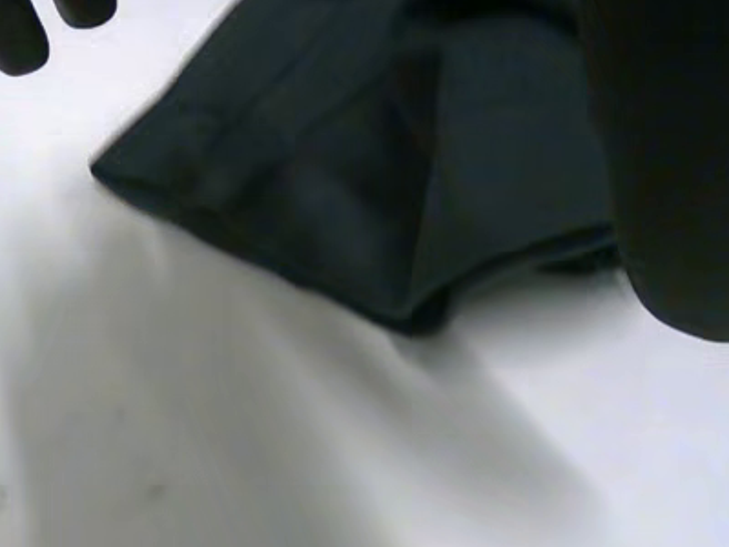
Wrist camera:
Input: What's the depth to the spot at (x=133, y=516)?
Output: ~15.7 centimeters
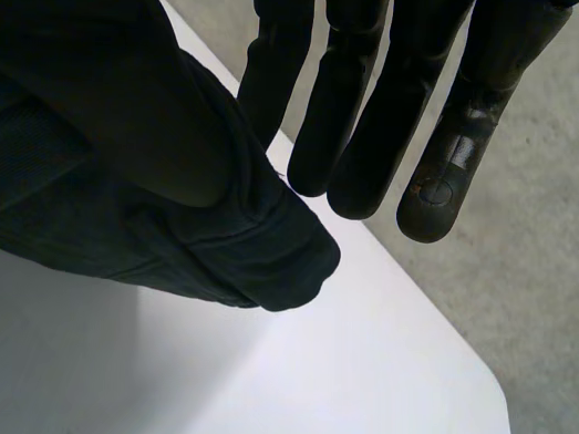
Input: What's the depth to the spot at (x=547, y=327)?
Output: ~64.9 centimeters
